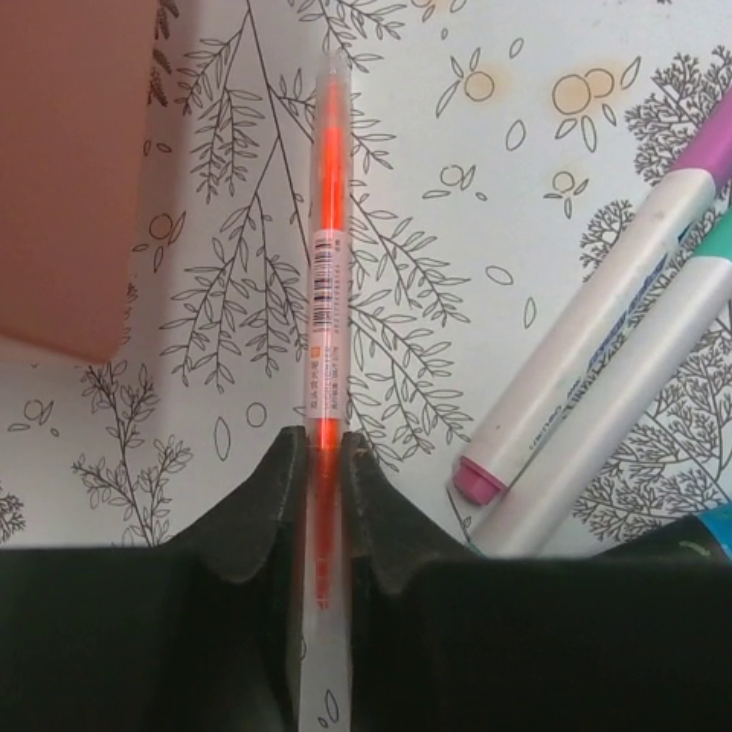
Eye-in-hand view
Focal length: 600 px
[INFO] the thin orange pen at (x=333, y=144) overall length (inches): 5.9
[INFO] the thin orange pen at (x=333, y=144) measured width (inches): 0.4
